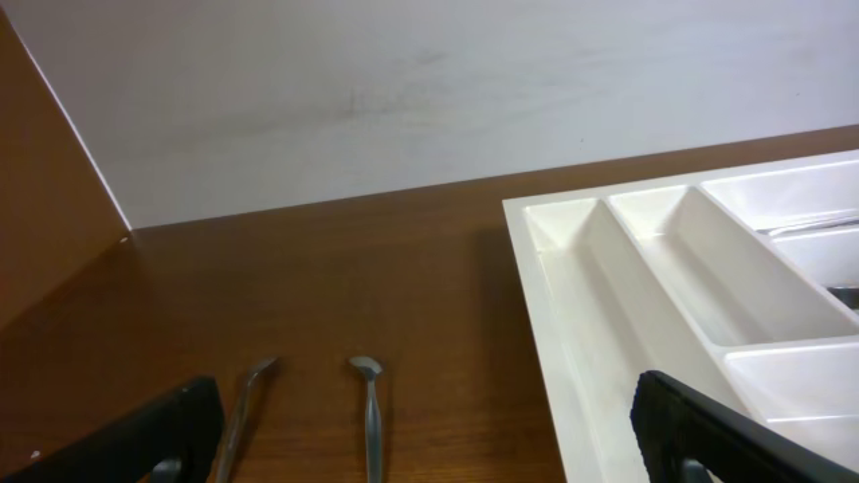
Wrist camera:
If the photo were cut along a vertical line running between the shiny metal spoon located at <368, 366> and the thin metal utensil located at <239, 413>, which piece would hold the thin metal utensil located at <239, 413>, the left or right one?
left

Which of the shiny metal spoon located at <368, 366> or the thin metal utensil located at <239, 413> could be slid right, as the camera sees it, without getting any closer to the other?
the shiny metal spoon

